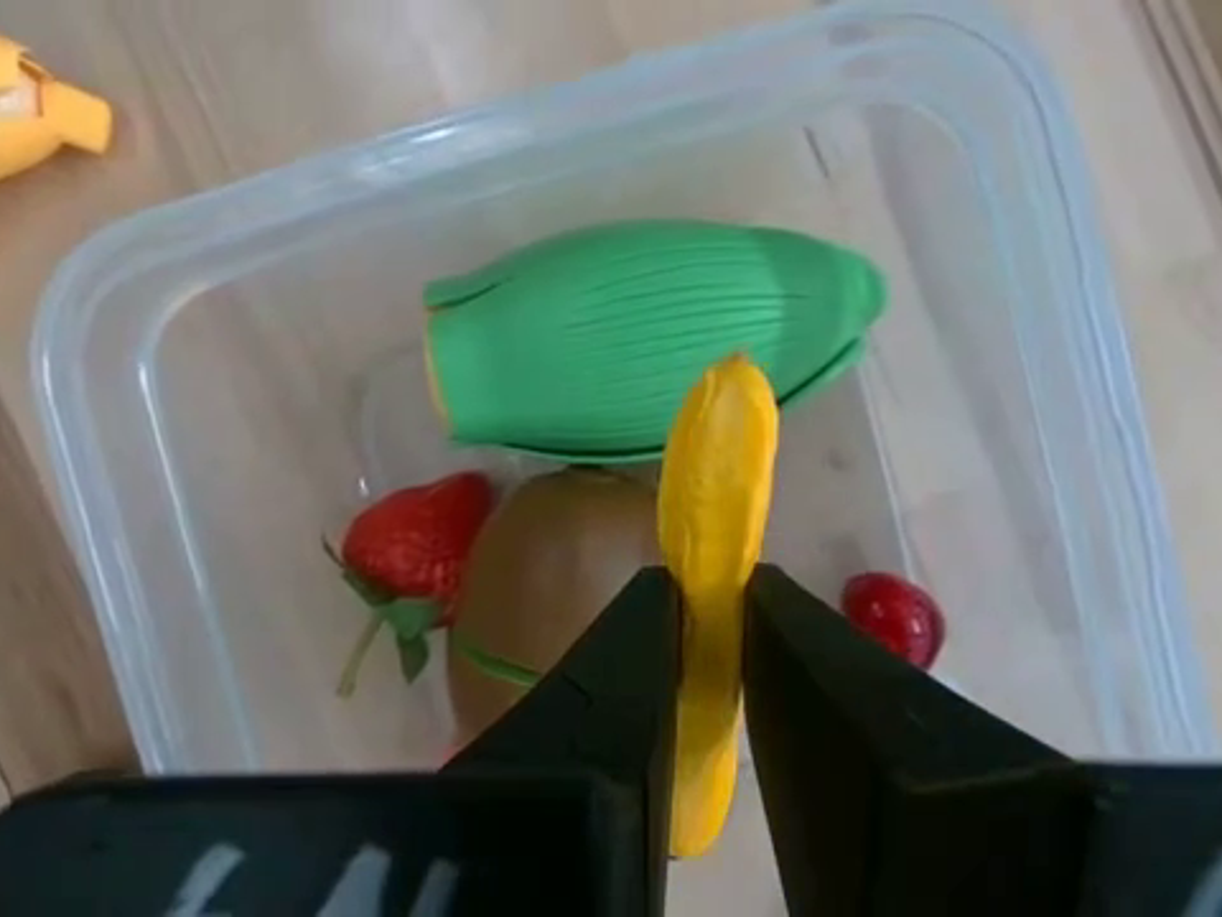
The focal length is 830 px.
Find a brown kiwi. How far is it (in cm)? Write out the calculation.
Location: (566, 536)
Opposite edges: (448, 664), (632, 480)
Apparent size = sqrt((632 - 448)^2 + (664 - 480)^2) = 260 px
Physical size: about 5.0 cm
Distance from the camera = focal length * physical size / apparent size = 830 * 5.0 / 260 = 16.0 cm
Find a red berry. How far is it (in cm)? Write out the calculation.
Location: (889, 607)
Opposite edges: (846, 585), (942, 641)
Apparent size = sqrt((942 - 846)^2 + (641 - 585)^2) = 111 px
Physical size: about 2.5 cm
Distance from the camera = focal length * physical size / apparent size = 830 * 2.5 / 111 = 18.7 cm
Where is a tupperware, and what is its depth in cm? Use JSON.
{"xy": [856, 126], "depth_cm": 18.4}
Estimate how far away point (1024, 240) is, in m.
0.184
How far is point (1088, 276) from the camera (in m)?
0.184
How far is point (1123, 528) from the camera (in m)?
0.188
